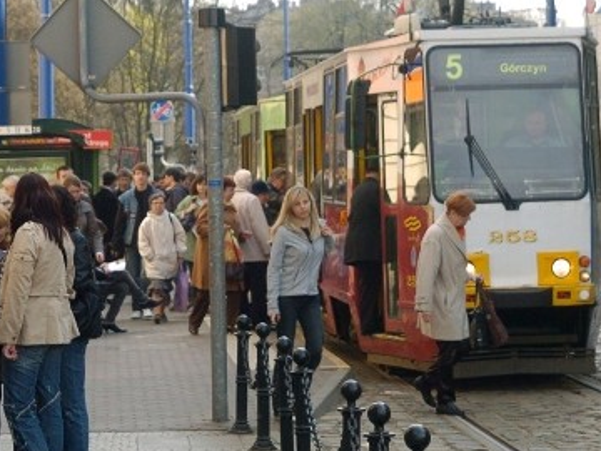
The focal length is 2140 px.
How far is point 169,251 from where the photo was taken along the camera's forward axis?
24279mm

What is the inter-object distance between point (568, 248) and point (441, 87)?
1685mm

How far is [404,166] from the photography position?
17.8 metres

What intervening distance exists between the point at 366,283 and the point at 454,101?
1.83 metres

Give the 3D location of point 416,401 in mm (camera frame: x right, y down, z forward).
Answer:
(933, 1416, 17160)

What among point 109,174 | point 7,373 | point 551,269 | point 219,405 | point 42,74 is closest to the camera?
point 7,373

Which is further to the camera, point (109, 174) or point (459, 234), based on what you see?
point (109, 174)

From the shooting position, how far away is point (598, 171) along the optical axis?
1776 cm

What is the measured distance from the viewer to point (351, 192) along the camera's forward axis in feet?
62.7

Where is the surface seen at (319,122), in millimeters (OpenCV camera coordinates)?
(198, -1056, 21966)

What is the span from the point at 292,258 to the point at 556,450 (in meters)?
3.54

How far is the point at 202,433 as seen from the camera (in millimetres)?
14322

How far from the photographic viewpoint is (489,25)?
18459 mm

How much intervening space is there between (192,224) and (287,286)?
297 inches

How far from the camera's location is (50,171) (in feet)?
103

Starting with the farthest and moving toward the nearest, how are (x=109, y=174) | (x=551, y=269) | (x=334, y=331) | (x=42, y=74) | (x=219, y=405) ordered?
1. (x=42, y=74)
2. (x=109, y=174)
3. (x=334, y=331)
4. (x=551, y=269)
5. (x=219, y=405)

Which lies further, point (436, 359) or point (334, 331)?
point (334, 331)

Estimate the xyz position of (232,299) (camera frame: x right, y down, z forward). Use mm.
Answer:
(-680, 748, 21542)

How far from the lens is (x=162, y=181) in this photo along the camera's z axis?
26.8 metres

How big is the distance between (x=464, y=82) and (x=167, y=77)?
40.7m

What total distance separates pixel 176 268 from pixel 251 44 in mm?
10075

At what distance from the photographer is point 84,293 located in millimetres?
11564

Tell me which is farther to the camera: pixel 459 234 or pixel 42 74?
pixel 42 74
